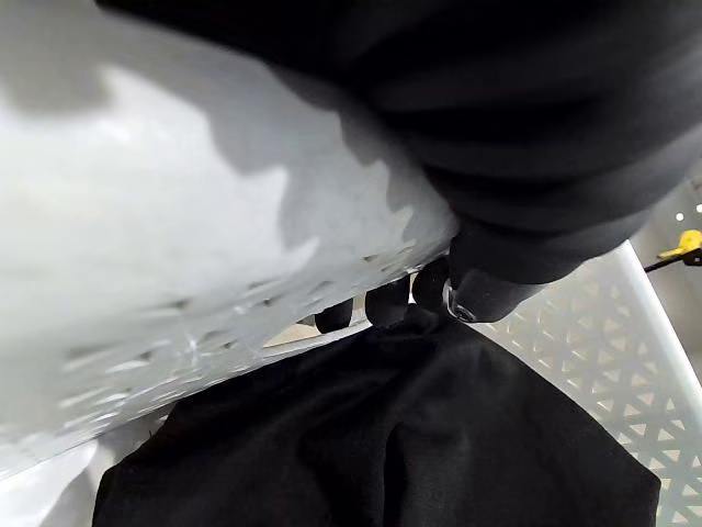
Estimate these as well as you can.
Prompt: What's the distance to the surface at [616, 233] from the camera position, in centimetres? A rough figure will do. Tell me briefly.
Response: The camera is 6cm from the surface at [616, 233].

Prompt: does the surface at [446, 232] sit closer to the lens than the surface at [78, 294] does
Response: Nope

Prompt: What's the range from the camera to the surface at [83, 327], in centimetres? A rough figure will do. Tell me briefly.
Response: Maybe 4cm.

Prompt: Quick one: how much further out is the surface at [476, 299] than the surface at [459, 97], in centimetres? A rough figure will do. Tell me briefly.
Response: Roughly 4cm.

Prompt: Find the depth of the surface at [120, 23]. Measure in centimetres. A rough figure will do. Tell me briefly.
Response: 3cm or so.

